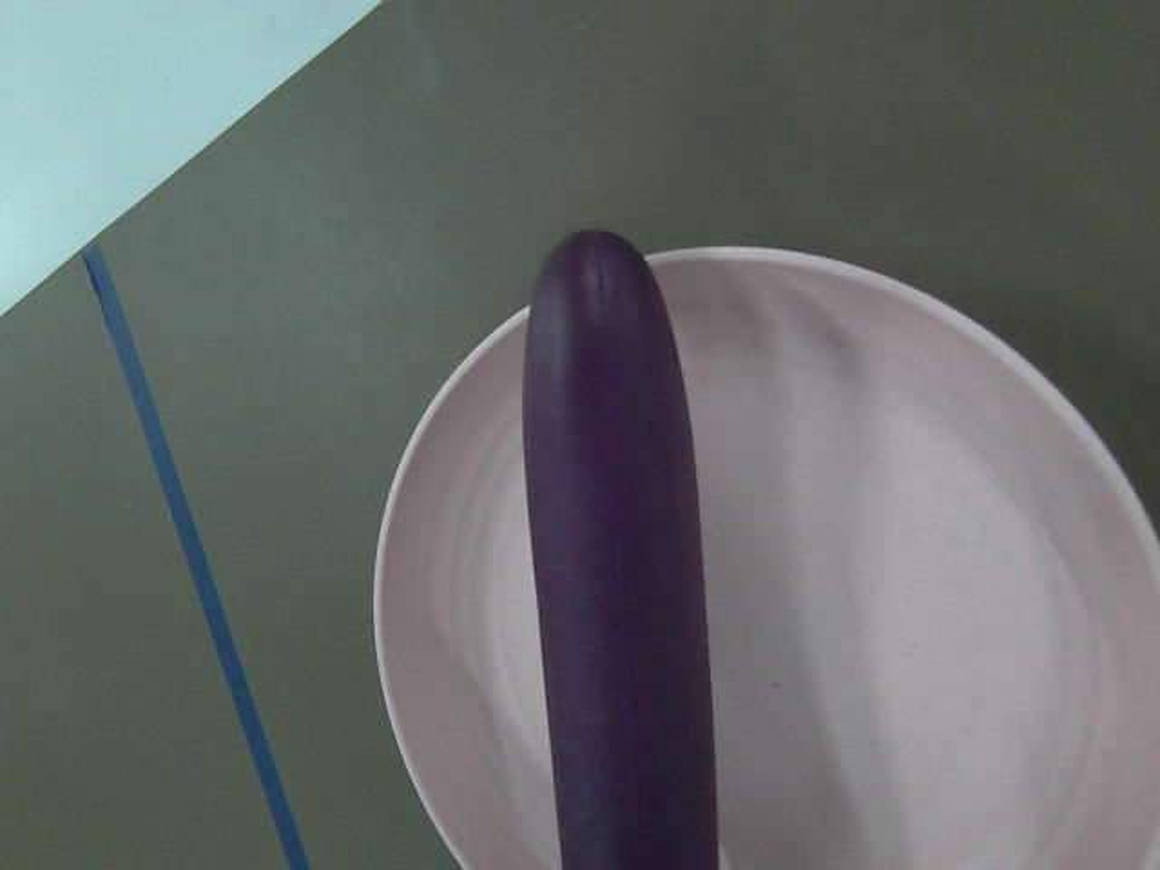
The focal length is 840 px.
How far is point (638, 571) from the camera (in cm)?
18.7
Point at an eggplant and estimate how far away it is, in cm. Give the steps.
Location: (613, 521)
Endpoints: (533, 558), (700, 546)
Size in pixels = √((700 - 533)² + (558 - 546)²) = 167 px
True size ≈ 3.9 cm
Distance = focal length · true size / size in pixels = 840 · 3.9 / 167 = 19.6 cm
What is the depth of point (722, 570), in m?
0.23
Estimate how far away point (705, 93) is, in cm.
22.4
